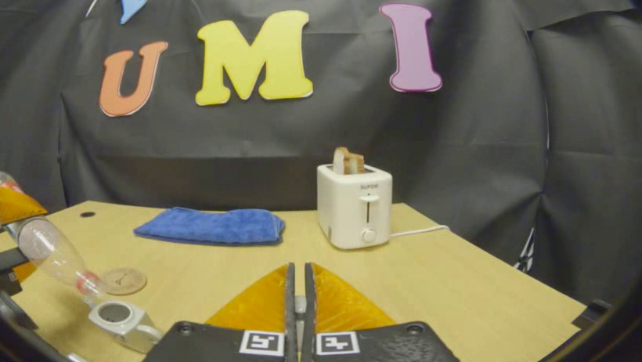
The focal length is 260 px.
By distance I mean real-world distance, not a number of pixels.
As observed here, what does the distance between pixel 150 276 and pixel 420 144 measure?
2.369 feet

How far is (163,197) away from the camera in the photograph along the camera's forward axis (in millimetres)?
753

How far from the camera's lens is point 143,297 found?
0.284 meters

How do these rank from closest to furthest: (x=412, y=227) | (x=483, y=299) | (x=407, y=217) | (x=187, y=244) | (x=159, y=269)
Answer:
1. (x=483, y=299)
2. (x=159, y=269)
3. (x=187, y=244)
4. (x=412, y=227)
5. (x=407, y=217)

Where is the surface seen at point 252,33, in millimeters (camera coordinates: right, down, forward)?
(-193, -499, 633)

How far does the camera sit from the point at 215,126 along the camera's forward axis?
694mm

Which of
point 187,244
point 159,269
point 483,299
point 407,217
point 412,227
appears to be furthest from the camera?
point 407,217

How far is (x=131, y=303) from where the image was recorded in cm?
26.0

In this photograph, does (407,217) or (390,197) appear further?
(407,217)

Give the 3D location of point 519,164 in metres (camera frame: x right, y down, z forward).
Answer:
(0.599, -0.049, 0.605)

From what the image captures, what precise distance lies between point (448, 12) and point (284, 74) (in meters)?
0.549

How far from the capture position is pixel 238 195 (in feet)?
2.426

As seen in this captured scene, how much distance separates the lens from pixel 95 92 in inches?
26.24

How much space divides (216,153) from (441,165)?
646mm

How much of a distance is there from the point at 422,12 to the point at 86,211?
52.28 inches

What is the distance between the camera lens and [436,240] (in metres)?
0.502

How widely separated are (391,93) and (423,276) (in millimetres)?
505

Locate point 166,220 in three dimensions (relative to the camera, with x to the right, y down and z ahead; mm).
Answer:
(-396, 120, 575)

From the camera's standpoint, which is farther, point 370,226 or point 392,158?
point 392,158

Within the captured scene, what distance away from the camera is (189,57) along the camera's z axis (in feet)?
2.197

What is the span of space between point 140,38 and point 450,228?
1322 millimetres

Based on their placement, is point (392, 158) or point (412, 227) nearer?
point (412, 227)

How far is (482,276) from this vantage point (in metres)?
0.338
